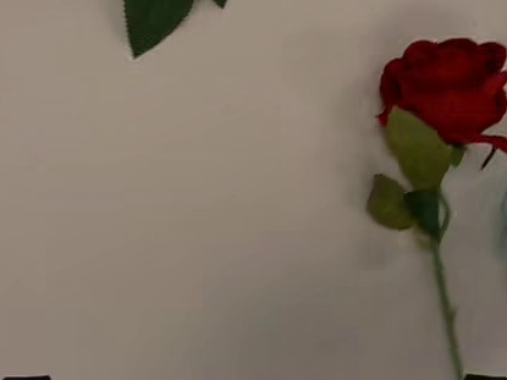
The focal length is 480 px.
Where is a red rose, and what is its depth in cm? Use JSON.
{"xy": [459, 92], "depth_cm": 30.3}
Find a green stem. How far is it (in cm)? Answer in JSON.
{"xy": [447, 312], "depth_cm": 36.9}
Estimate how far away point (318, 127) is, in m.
0.338
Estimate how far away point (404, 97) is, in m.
0.316
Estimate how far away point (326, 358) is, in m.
0.346
